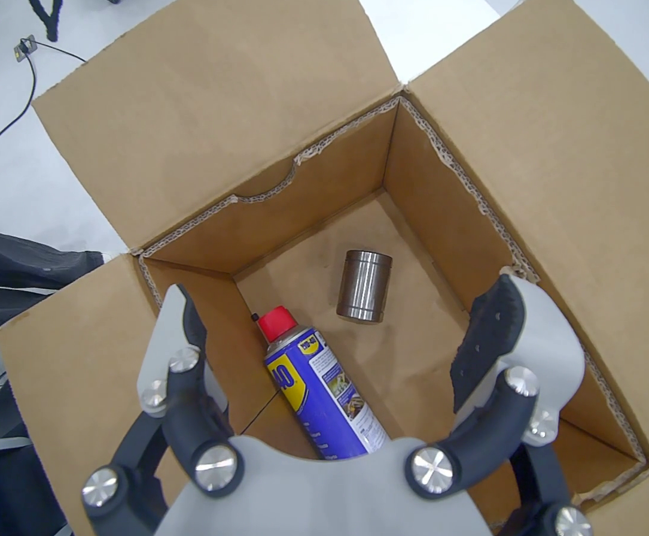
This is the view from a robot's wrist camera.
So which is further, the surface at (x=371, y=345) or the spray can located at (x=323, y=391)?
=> The surface at (x=371, y=345)
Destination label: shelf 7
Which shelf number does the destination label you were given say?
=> The label says shelf 7.
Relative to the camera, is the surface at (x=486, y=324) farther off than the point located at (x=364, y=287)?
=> Nope
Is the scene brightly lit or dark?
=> Brightly lit.
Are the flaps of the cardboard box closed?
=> No, they're open.
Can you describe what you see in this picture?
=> An open cardboard box holds a blue and yellow spray can with a red cap and a shiny metal cylinder, with my gripper's two fingers reaching over it.
